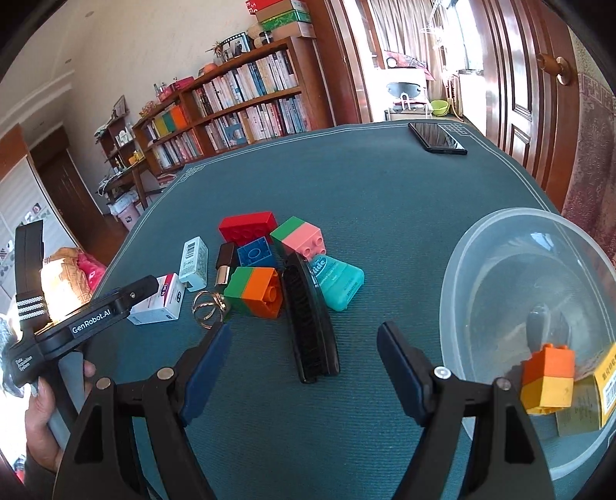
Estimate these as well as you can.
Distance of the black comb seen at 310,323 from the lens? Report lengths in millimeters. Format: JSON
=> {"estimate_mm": 157}
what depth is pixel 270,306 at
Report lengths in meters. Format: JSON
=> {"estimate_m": 0.186}
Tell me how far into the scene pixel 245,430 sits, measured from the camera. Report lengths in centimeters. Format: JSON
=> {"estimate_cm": 13.3}
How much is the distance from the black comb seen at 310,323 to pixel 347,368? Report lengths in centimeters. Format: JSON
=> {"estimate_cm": 4.1}
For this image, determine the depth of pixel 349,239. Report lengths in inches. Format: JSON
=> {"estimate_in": 9.0}
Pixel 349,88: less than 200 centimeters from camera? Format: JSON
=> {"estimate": true}
